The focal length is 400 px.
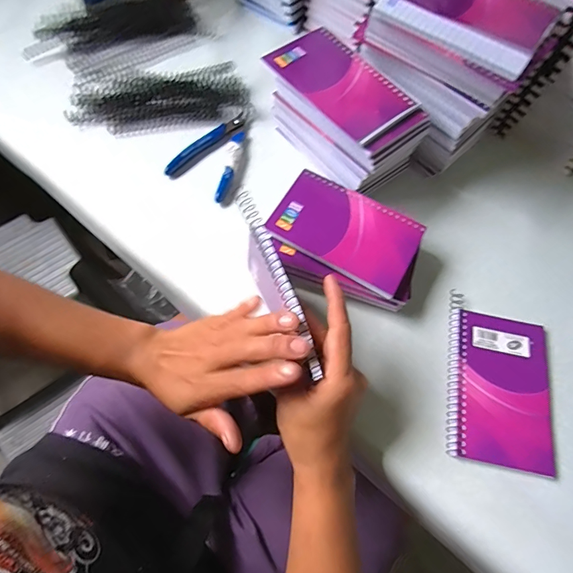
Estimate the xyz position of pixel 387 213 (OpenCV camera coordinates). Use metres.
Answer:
(0.094, -0.067, 0.374)

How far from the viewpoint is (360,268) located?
1.160ft

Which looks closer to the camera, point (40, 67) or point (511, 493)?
point (511, 493)

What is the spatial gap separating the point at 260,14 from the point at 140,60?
0.574ft

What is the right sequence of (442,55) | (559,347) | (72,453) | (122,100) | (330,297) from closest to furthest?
(330,297), (442,55), (559,347), (72,453), (122,100)

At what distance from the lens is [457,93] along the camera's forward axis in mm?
354

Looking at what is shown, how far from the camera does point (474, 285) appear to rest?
1.283 ft

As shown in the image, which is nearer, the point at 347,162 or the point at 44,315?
the point at 44,315

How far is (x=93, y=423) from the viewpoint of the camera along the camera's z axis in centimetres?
43.9

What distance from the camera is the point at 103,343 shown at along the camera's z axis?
31.6 centimetres

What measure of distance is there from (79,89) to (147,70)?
0.083 m

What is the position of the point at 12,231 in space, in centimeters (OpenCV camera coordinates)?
(-58.1, -11.6, 85.7)

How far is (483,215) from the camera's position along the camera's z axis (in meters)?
0.430

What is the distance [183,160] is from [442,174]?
283mm

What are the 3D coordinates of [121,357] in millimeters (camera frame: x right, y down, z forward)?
(-131, 56, 320)

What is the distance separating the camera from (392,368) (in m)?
0.358

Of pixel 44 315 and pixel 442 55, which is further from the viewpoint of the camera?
pixel 442 55

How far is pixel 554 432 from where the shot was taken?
13.42 inches

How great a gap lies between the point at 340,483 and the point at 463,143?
13.60 inches

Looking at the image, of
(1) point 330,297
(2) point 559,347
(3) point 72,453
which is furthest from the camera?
(3) point 72,453

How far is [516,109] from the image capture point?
1.457 ft

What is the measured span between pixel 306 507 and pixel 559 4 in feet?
1.517

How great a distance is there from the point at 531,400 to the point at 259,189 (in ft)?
1.062
